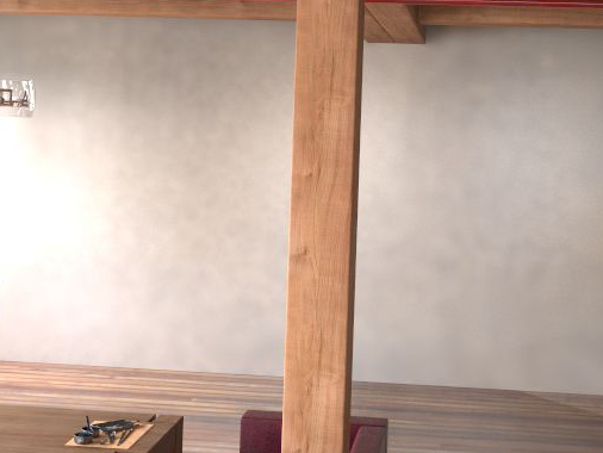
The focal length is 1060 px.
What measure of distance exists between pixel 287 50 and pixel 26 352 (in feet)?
12.3

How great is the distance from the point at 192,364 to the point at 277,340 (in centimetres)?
83

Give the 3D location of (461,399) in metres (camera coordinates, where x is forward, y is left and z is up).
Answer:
(9.21, -1.38, -1.49)

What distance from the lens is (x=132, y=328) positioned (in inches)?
397

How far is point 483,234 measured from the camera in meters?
9.48

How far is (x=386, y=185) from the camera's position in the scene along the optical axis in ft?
31.4

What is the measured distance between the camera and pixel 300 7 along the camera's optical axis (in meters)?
4.88

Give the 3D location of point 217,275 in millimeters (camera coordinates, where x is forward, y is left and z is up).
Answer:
(9905, 769, -448)

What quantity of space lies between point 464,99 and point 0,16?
4.42m

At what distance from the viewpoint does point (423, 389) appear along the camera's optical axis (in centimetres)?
955

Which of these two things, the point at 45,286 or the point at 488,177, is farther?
the point at 45,286

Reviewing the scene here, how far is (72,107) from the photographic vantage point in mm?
9970

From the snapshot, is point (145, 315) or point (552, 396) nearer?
point (552, 396)

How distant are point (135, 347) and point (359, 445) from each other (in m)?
4.59

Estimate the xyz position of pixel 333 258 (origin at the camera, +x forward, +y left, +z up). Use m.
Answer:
(4.97, -0.15, -0.15)

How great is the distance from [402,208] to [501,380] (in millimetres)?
1784

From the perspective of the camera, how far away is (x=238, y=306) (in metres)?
9.90

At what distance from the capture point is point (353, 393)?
9339mm

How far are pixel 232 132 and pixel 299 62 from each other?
488 cm

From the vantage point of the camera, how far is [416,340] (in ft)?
31.7

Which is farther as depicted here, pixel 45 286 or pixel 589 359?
pixel 45 286
